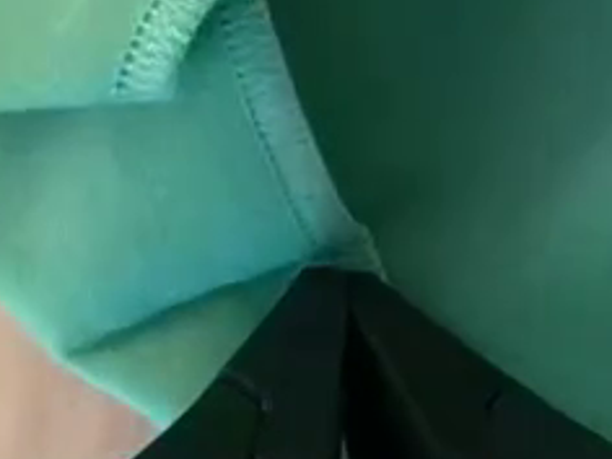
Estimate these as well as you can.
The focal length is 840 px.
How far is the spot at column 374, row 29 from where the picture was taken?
100 mm
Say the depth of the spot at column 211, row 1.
92 mm
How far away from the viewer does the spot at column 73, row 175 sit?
104 mm
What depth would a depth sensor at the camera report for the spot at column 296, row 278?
103 mm
